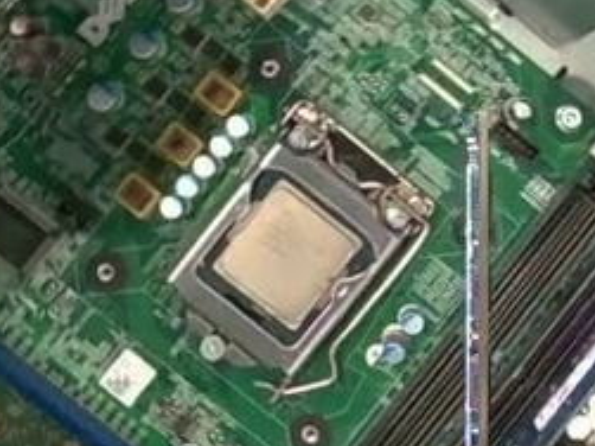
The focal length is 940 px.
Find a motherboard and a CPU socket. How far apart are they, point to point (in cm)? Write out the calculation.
Motherboard: pixel (117, 311), depth: about 26.9 cm
CPU socket: pixel (321, 228), depth: about 26.7 cm
Offset in the image plane: about 6.4 cm
Depth offset = 26.9 - 26.7 = 0.2 cm
Total distance = sqrt(offset in the image plane^2 + depth offset^2) = sqrt(6.4^2 + 0.2^2) = 6.4 cm
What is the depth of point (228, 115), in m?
0.270
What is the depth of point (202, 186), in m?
0.269
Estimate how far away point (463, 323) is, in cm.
26.7
